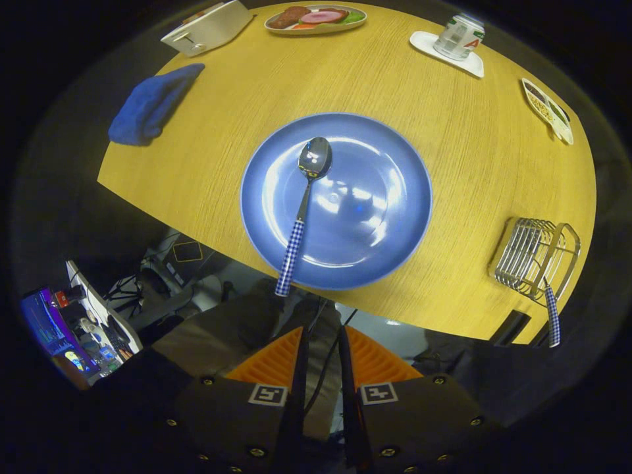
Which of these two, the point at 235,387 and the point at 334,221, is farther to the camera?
the point at 334,221

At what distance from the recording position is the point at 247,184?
22.5cm

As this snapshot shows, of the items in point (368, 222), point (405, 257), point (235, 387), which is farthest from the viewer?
point (368, 222)

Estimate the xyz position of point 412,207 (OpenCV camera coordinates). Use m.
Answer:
(0.104, -0.037, 0.216)

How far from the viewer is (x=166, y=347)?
0.762 feet

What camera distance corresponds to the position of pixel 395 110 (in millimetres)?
213

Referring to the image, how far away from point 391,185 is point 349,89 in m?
0.162

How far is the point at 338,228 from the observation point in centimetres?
24.2

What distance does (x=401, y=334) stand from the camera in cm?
101.8

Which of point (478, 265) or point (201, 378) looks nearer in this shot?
point (201, 378)

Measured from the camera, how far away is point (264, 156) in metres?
0.221

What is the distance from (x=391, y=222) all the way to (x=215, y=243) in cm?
22.9

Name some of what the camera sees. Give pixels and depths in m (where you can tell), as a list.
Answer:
- can [459,36]
- small snack dish [548,108]
- spoon [303,204]: 0.235 m
- wire cutlery holder [532,253]
- round wooden table [216,164]: 0.262 m
- blue plate [387,237]: 0.230 m

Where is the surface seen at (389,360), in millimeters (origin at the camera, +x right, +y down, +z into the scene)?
(37, 72, 88)

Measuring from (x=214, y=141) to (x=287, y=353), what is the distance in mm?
308

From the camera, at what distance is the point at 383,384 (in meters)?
0.064

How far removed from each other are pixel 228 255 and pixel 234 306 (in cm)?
26.6

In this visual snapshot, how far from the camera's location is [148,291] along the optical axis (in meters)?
1.060
